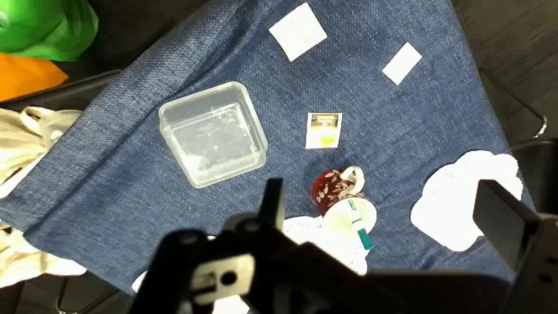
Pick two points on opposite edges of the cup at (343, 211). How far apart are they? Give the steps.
True size ≈ 8.1 cm
Endpoints: (323, 218), (371, 202)
Size in pixels = √((371 - 323)² + (218 - 202)²) = 51 px
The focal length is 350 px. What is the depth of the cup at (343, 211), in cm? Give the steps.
Depth = focal length × true size / size in pixels = 350 × 8.1 / 51 = 55.6 cm
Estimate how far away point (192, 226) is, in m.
0.631
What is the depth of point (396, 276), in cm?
9.6
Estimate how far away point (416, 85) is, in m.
0.590
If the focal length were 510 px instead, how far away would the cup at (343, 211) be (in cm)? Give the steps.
Depth = focal length × true size / size in pixels = 510 × 8.1 / 51 = 81.0 cm
